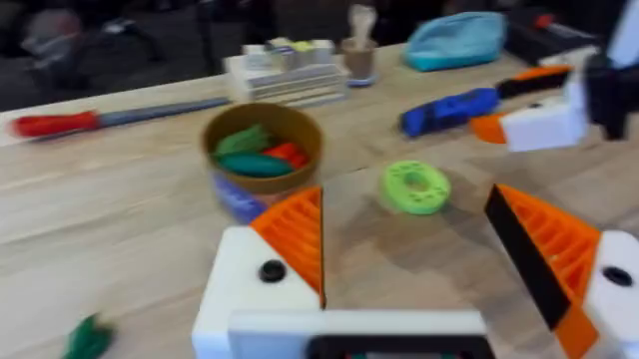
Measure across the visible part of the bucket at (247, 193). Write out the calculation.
True span ≈ 14.1 cm
Opposite edges: (212, 182), (313, 119)
Span in pixels = √((313 − 212)² + (182 − 119)²) = 119 px
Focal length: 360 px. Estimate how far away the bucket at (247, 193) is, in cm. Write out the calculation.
Distance = focal length × true span / span in pixels = 360 × 14.1 / 119 = 42.7 cm
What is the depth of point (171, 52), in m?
2.46
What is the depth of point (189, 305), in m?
0.38
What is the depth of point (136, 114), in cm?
56.2
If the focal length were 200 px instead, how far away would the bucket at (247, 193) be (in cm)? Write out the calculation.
Distance = focal length × true span / span in pixels = 200 × 14.1 / 119 = 23.7 cm
